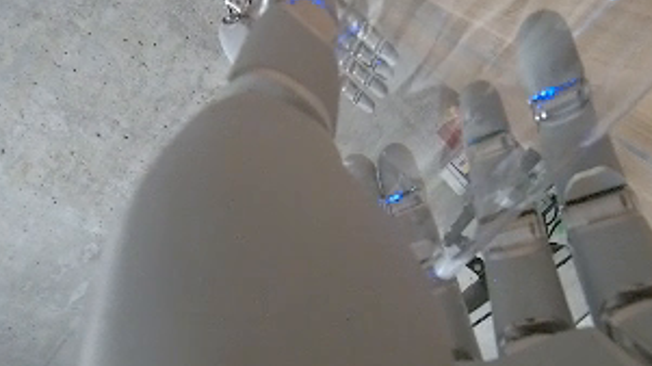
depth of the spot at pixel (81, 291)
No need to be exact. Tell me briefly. Close to 1197 mm.
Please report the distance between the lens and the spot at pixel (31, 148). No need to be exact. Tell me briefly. Depth: 1003 mm.
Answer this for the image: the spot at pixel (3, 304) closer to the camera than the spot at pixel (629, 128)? No.
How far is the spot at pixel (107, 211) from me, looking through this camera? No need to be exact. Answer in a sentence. It's about 1125 mm away.
